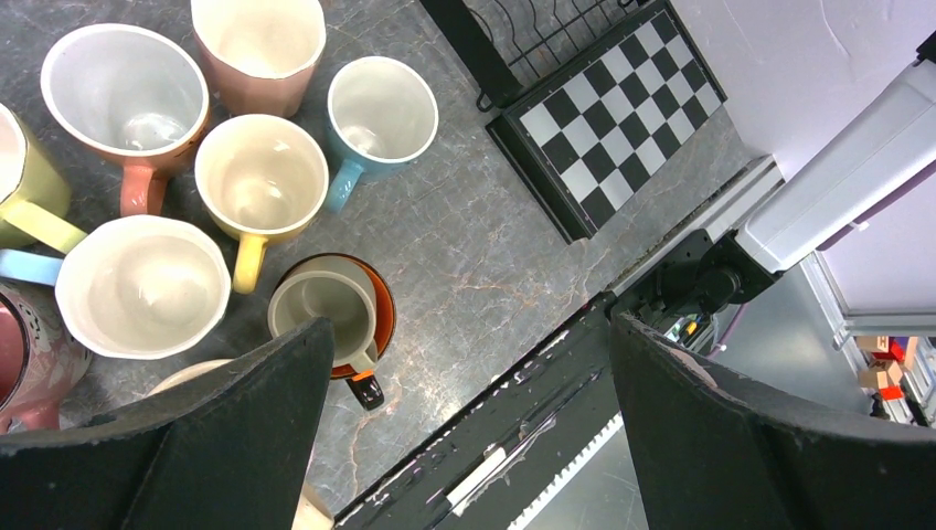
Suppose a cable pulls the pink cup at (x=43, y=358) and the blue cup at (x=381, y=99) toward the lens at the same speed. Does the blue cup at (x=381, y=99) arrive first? No.
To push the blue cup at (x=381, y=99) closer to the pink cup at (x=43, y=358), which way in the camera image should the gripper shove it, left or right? Left.
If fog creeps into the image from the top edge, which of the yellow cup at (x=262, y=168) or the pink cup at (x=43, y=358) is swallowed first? The yellow cup.
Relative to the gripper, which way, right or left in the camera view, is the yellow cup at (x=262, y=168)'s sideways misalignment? Left.
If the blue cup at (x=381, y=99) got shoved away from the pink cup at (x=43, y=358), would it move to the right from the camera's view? Yes.
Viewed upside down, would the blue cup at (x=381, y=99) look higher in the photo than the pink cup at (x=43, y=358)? No.
